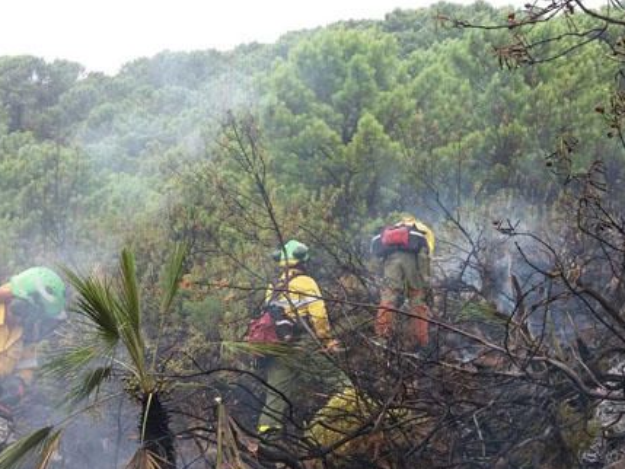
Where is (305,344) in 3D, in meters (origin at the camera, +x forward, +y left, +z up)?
(6.06, 0.04, -0.69)

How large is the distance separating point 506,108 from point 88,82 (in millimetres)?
34376

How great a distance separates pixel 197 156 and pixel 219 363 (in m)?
13.6

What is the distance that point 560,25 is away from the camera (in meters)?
13.7

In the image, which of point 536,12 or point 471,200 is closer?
point 536,12

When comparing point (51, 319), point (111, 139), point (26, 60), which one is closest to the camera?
point (51, 319)

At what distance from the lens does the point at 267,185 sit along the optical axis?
12.4m

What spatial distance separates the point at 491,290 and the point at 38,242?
846cm

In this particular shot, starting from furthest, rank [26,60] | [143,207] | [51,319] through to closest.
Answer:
[26,60]
[143,207]
[51,319]

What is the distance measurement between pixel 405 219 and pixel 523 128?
368cm

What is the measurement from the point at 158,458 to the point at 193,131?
84.9ft

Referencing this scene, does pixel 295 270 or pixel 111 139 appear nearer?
pixel 295 270

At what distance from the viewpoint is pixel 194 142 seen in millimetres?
25476

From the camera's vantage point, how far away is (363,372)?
5.54m

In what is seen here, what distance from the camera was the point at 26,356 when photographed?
748 centimetres

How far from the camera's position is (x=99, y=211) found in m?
15.6

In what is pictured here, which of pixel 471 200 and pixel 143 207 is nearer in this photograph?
pixel 471 200

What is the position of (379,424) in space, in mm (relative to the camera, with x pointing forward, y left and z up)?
(4378, -304, -863)

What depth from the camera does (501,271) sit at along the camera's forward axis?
973cm

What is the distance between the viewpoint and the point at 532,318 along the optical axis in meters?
8.61

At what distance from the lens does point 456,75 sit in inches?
570

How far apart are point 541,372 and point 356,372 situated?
3.31 ft

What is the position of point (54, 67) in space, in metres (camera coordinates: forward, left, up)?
(46.10, 12.10, 7.85)
